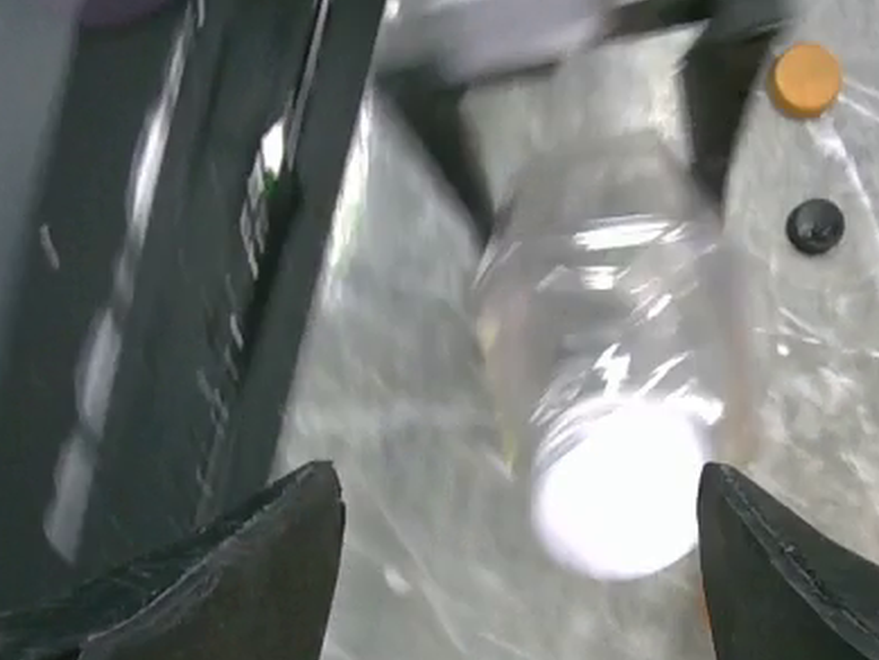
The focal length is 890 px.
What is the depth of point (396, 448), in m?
0.470
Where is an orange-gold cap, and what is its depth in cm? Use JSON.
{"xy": [803, 77], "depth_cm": 49.6}
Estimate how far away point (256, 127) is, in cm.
47.3
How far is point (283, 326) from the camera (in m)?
0.473
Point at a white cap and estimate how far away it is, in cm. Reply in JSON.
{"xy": [620, 493], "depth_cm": 19.7}
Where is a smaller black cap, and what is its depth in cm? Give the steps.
Location: (814, 229)
Edges: (794, 248), (836, 206)
Apparent size = sqrt((836 - 794)^2 + (248 - 206)^2) = 59 px
Actual size ≈ 3.3 cm
Depth = focal length * actual size / apparent size = 890 * 3.3 / 59 = 49.8 cm
